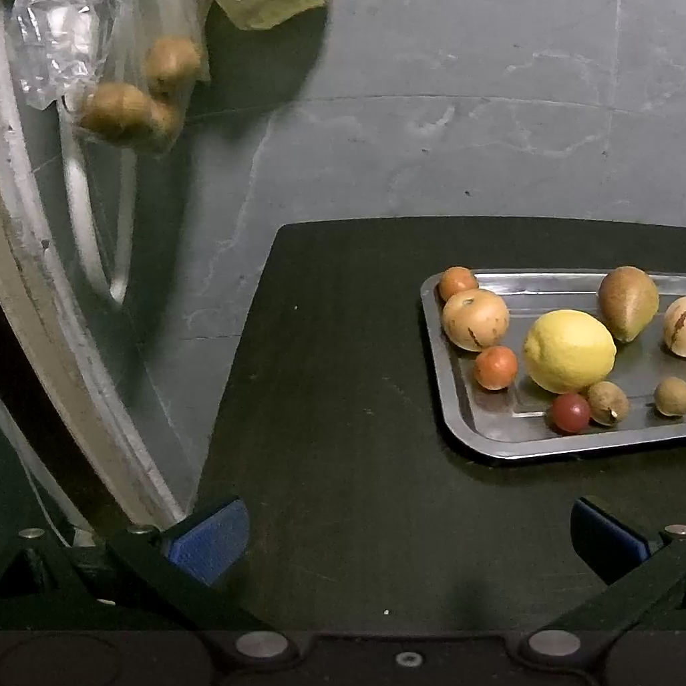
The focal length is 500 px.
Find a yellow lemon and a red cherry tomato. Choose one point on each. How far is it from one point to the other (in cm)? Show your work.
Yellow lemon: pixel (568, 351), depth ≈ 29.5 cm
Red cherry tomato: pixel (570, 413), depth ≈ 29.0 cm
Gap across the image ≈ 3.8 cm
Depth gap = 29.5 - 29.0 = 0.5 cm
Distance = sqrt(gap across the image^2 + depth gap^2) = sqrt(3.8^2 + 0.5^2) = 3.8 cm
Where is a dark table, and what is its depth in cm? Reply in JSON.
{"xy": [336, 454], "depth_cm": 29.2}
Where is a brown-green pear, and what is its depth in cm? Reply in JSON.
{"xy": [625, 302], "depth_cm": 34.6}
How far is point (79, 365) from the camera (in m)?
0.515
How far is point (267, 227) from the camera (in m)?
0.550
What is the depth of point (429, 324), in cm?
36.2
